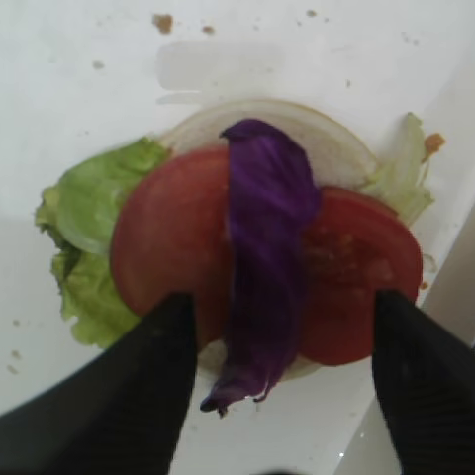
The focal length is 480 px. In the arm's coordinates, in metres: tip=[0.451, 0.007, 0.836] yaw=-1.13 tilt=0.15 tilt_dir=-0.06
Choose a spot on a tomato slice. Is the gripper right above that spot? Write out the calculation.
Tomato slice: at (361, 251)
Going straight down, the gripper lands at: (282, 307)
Gap right in the picture ≈ 0.024 m
Gap up in the picture ≈ 0.013 m
Picture right, in the arm's axes = (cos(yaw), sin(yaw)) = (cos(-1.13), sin(-1.13)) = (0.427, -0.904)
Picture up, in the arm's axes = (-sin(yaw), cos(yaw)) = (0.904, 0.427)
Move = gap right × picture right + gap up × picture up = 0.024 × (0.427, -0.904) + 0.013 × (0.904, 0.427) = (0.022, -0.016) m
Target = tip + move = (0.451, 0.007) + (0.022, -0.016) = (0.473, -0.009) m
Length of the move = √(0.022² + (-0.016)²) = 0.027 m
Lined up (within 0.02 m)? 0.027 ≥ 0.02, so no
